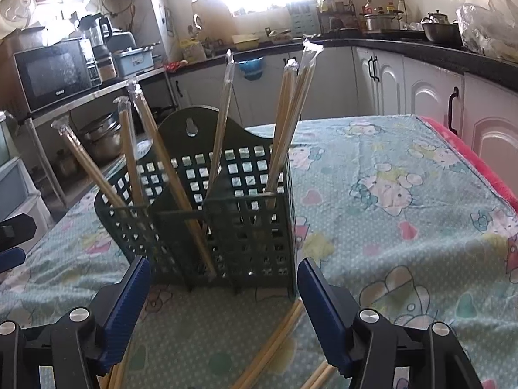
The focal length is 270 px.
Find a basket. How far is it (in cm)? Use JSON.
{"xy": [249, 225], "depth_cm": 20.2}
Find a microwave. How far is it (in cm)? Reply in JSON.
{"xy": [24, 82], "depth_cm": 72.2}
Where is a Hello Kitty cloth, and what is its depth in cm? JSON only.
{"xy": [399, 222], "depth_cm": 25.9}
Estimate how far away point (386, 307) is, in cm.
18.2
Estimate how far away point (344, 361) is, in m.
0.06
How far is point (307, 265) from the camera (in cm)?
10.6
